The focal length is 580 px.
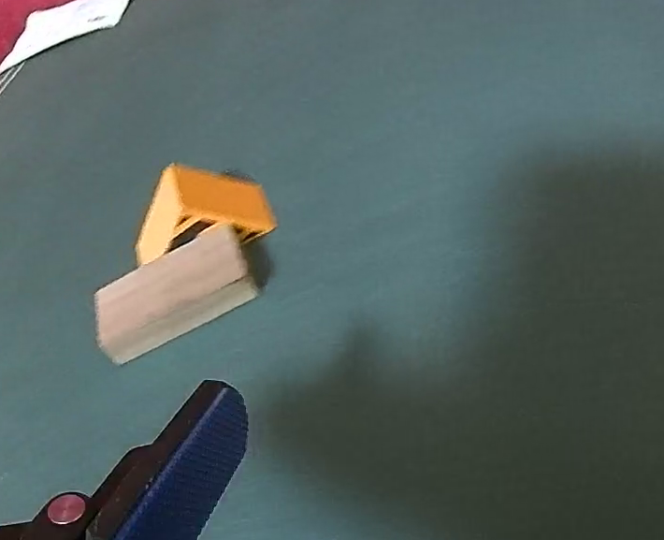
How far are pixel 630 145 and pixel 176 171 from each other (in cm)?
17.8

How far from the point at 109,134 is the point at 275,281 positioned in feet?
0.574

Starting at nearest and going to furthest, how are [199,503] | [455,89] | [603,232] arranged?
[199,503] → [603,232] → [455,89]

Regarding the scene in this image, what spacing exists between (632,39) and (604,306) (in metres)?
0.171

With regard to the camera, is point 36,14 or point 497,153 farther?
point 36,14

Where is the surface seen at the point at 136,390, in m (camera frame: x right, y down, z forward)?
(-0.070, 0.042, 0.190)

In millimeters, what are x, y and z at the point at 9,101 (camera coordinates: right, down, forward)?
(-275, -125, 409)

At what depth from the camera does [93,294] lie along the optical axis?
22.8 centimetres

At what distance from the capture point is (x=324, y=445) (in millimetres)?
159

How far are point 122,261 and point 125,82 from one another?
17.4 centimetres

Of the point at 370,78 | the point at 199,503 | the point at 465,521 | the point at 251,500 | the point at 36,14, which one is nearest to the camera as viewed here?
the point at 199,503

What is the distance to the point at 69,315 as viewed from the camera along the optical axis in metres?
0.224

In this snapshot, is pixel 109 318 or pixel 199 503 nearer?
pixel 199 503

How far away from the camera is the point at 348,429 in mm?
161

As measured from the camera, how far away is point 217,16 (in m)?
0.387

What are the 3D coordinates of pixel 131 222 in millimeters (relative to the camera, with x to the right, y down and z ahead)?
(-93, -19, 252)

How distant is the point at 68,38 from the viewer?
46.3cm

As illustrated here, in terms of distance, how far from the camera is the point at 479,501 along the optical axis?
0.136m

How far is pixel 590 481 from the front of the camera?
129 millimetres

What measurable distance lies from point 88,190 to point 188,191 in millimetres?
104

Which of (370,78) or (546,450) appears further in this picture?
(370,78)

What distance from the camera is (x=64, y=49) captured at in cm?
45.0

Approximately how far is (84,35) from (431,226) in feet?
1.352
